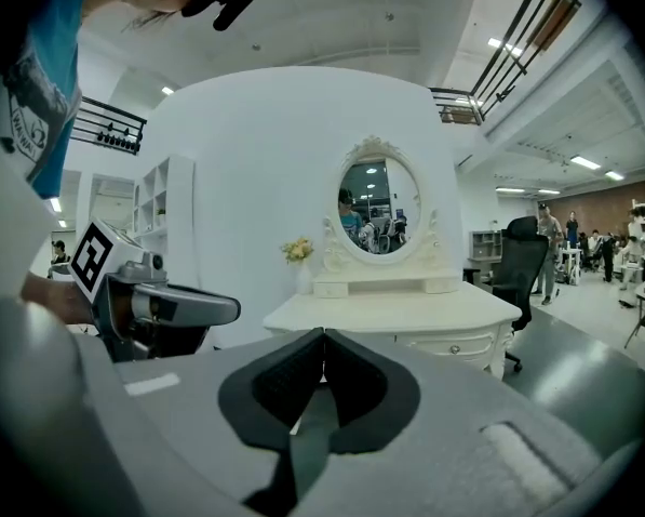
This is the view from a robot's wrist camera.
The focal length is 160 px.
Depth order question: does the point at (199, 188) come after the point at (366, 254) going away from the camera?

yep

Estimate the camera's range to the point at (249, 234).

41.9 inches

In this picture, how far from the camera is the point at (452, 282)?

25.9 inches

